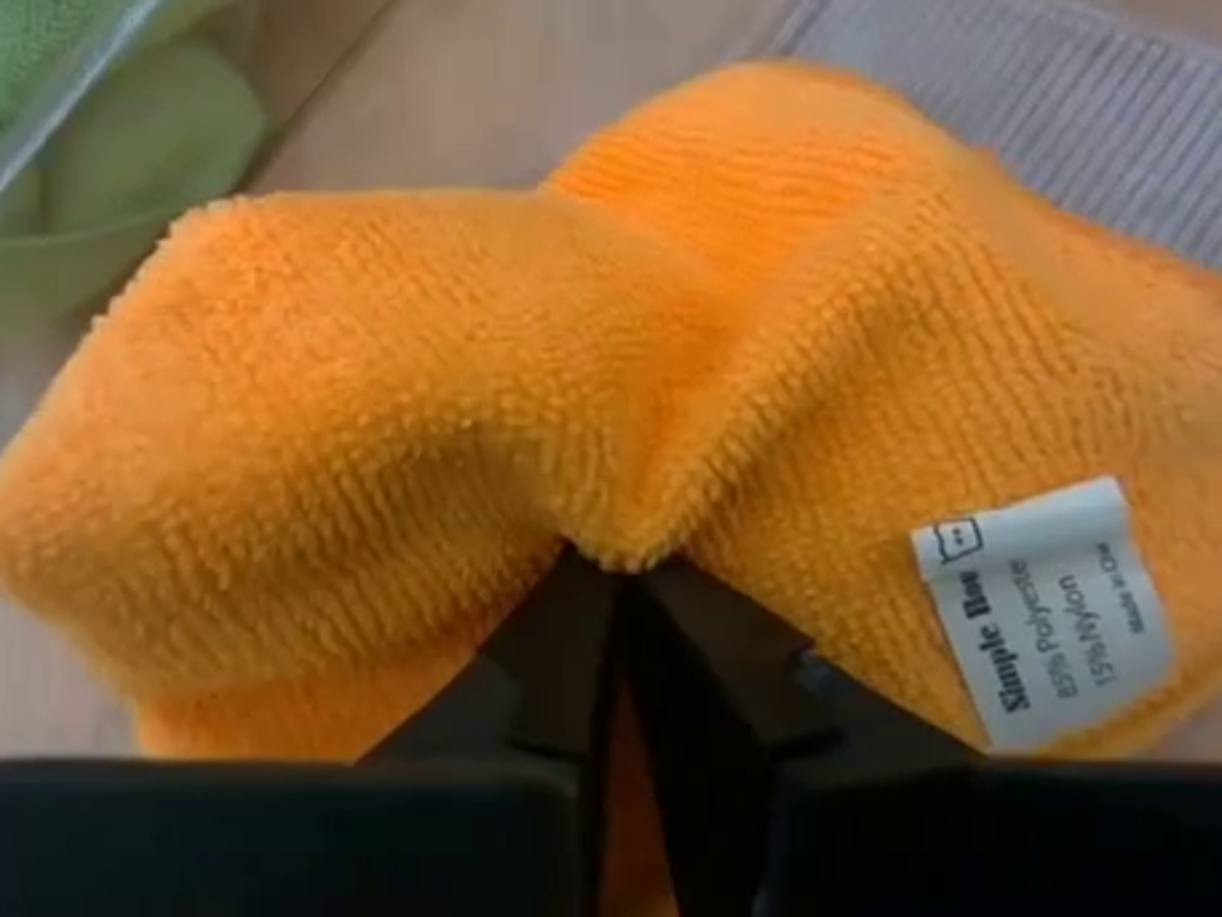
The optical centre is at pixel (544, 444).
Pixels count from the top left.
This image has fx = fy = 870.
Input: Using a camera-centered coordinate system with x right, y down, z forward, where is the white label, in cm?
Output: 5.5, 1.8, 9.4
